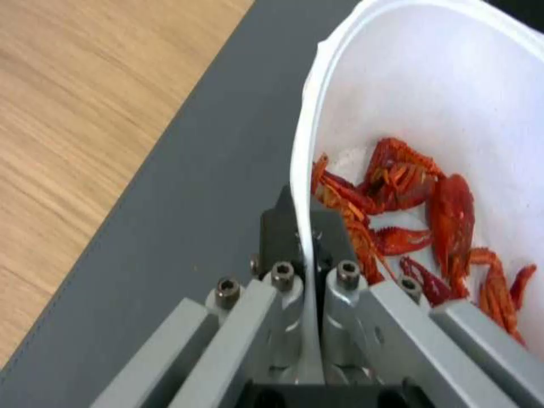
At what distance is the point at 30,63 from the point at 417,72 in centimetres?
29.1

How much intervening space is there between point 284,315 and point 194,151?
0.478 feet

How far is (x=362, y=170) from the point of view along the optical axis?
0.22m

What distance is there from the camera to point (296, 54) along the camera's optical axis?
0.27 metres

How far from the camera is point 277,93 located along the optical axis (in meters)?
0.25

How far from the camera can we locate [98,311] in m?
0.16

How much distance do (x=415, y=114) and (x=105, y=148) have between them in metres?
0.23

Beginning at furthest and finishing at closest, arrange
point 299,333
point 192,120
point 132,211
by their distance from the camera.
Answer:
point 192,120 → point 132,211 → point 299,333

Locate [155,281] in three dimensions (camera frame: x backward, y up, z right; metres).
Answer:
(-0.175, -0.036, -0.073)

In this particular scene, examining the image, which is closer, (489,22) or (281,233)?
(281,233)

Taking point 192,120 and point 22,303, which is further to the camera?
point 192,120

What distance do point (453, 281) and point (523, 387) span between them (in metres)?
0.16

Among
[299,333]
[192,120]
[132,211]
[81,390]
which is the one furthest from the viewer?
[192,120]

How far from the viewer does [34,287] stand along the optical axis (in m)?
0.16

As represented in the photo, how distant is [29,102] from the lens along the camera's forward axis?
0.661 ft

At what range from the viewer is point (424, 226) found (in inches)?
8.71

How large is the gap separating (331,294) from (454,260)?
0.16m

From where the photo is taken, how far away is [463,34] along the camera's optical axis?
17.5 centimetres

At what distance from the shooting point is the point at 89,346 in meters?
0.16

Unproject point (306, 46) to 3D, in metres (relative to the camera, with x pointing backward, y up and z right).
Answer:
(-0.276, 0.121, 0.035)

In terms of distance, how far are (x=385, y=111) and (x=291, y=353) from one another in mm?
164

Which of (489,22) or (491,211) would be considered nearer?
(489,22)

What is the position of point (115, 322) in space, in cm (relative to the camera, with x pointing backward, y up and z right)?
(-16.3, -5.2, -9.3)
